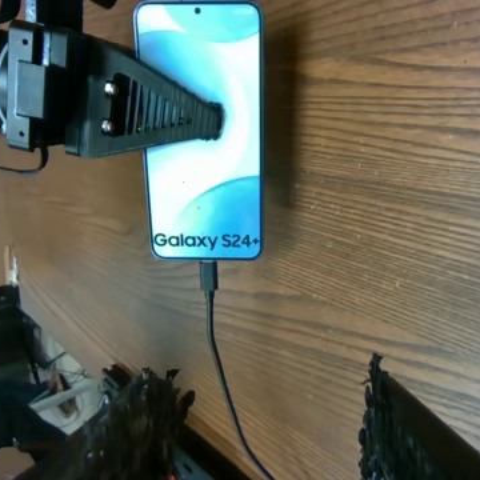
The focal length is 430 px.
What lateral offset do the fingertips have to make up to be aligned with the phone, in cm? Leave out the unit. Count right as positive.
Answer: -4.4
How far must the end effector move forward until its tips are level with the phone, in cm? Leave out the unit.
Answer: 20.0
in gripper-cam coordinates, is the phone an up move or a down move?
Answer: up
